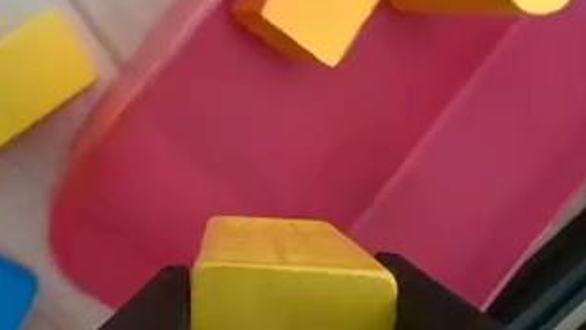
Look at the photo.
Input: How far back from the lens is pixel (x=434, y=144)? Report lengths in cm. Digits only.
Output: 25.7
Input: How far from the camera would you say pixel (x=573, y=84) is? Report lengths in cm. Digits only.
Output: 22.9
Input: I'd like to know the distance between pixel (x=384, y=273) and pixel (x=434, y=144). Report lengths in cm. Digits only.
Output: 17.4
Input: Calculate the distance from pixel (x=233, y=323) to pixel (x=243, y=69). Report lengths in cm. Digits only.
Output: 14.1
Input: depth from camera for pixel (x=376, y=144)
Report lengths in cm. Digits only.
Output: 24.7
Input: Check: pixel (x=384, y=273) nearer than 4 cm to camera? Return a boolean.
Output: False
